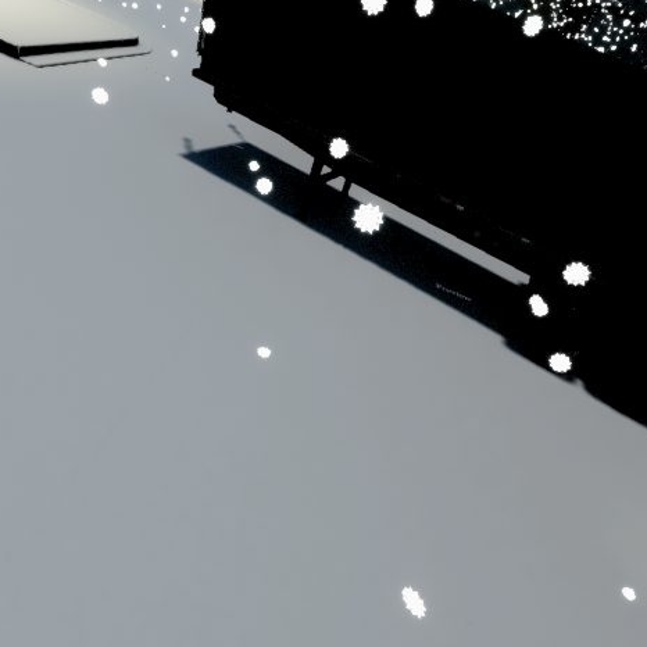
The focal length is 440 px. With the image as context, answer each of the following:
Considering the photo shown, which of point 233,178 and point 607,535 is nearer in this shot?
point 607,535

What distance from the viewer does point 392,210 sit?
959 cm

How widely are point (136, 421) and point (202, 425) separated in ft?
1.79

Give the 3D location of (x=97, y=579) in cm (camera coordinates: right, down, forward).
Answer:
(-145, 164, 279)

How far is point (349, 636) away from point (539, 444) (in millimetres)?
3317

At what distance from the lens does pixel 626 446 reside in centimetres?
584

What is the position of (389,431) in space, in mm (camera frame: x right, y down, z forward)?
(682, 1125, 4634)

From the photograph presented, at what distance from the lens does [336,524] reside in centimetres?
364

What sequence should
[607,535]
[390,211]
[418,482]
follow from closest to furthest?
[418,482], [607,535], [390,211]

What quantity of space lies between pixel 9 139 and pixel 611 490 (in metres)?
9.37

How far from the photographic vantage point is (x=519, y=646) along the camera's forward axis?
3.39m

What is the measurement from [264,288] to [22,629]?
4.15 meters

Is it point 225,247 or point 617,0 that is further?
point 617,0

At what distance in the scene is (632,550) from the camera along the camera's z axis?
14.7 ft

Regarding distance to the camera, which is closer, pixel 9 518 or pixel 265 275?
pixel 9 518

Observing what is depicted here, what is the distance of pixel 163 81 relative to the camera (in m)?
11.3

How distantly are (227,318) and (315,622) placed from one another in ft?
10.4

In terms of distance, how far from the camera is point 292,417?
434 centimetres

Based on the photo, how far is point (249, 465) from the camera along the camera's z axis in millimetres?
3783

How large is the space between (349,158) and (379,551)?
5838mm

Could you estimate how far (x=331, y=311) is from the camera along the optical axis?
19.5ft

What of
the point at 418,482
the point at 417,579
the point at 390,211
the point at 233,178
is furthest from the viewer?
the point at 390,211

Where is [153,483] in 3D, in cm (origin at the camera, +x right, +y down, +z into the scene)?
(-132, 124, 338)
